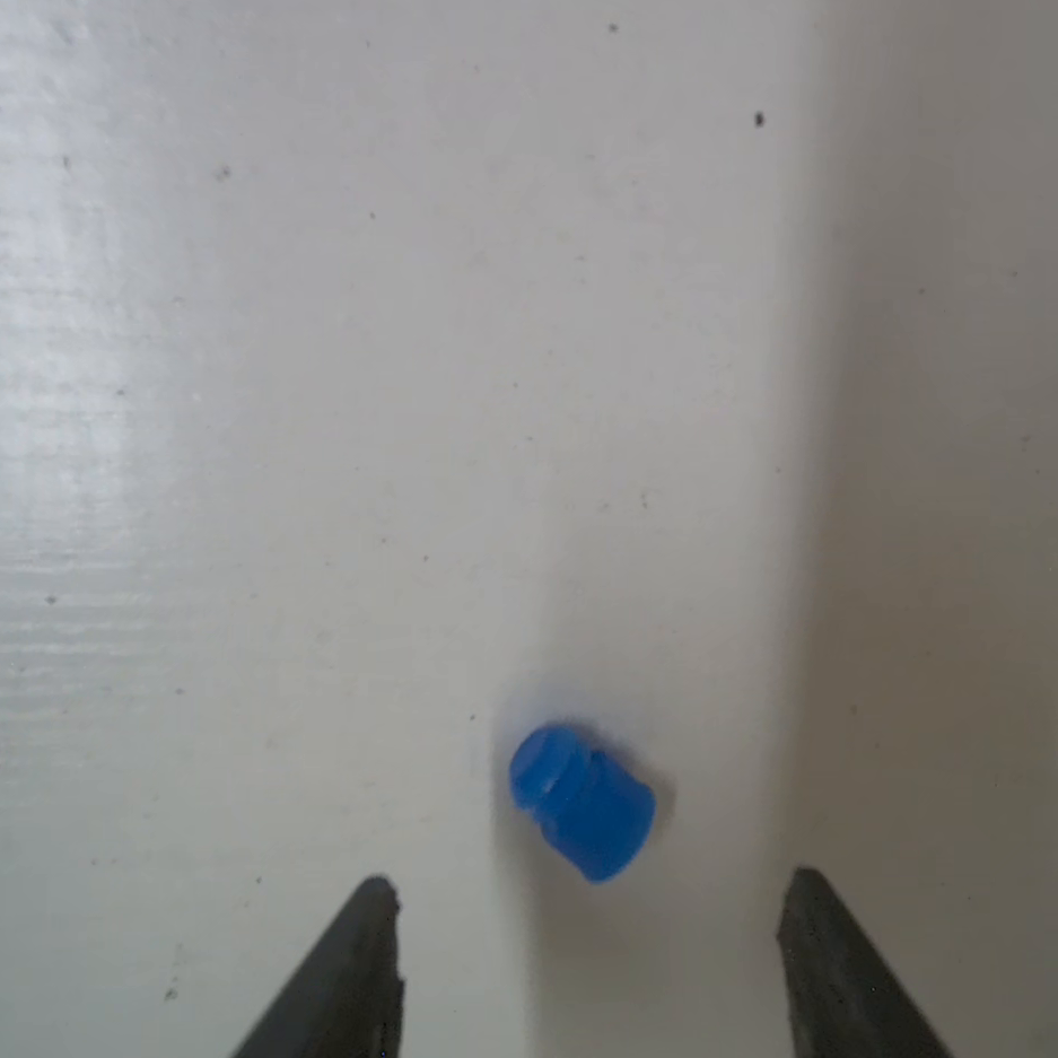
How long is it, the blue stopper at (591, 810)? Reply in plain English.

The longest side of the blue stopper at (591, 810) is approximately 25 millimeters.

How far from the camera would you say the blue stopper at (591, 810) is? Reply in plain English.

The camera sees the blue stopper at (591, 810) at a depth of 122 millimeters.

